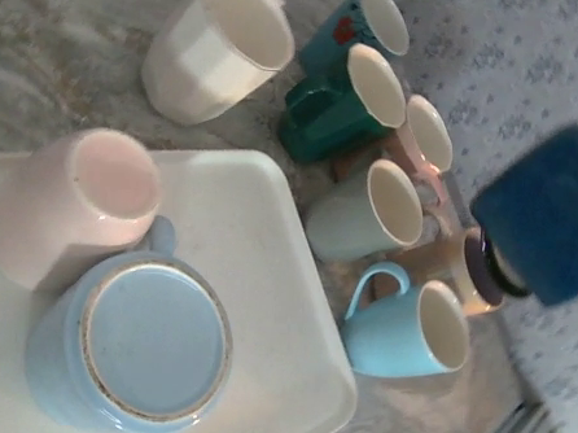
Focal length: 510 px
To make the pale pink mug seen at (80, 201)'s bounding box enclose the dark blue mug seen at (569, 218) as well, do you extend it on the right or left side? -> right
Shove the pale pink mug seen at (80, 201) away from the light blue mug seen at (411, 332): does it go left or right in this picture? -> left
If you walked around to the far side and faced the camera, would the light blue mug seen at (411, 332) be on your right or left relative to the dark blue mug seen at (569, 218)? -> right
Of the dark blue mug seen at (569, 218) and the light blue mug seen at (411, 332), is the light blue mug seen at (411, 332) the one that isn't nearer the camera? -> yes
